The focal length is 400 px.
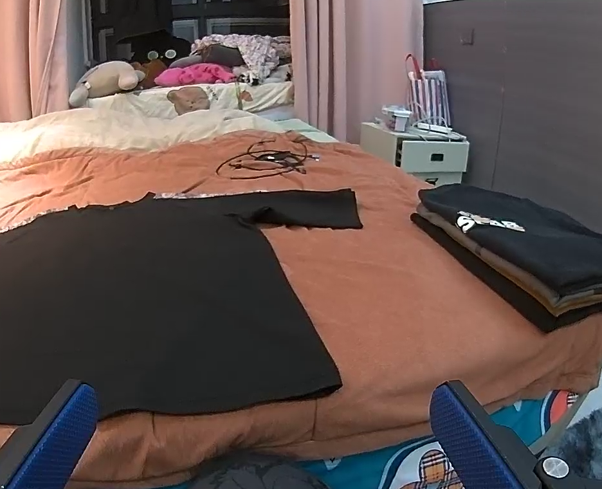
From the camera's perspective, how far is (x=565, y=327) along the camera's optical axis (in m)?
0.38

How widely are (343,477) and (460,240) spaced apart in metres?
0.33

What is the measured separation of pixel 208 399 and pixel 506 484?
10.12 inches

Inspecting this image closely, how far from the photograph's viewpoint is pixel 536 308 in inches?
15.65

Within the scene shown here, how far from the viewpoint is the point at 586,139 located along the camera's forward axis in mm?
1245

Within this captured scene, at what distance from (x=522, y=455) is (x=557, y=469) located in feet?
0.03

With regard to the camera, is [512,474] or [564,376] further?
[564,376]

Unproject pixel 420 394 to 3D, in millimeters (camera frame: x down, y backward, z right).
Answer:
(130, -329, 108)

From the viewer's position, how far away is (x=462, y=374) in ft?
1.14

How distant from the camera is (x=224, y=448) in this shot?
0.29 meters

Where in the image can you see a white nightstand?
(417,152)

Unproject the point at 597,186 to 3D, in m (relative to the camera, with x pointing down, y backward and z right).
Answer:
(-0.234, -1.225, 1.142)

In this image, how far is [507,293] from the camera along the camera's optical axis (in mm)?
428

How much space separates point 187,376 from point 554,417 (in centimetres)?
46.9

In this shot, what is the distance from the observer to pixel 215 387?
0.981 ft

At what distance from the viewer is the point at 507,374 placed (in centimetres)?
37.4

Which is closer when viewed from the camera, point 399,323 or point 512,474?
point 512,474

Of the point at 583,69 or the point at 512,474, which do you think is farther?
the point at 583,69
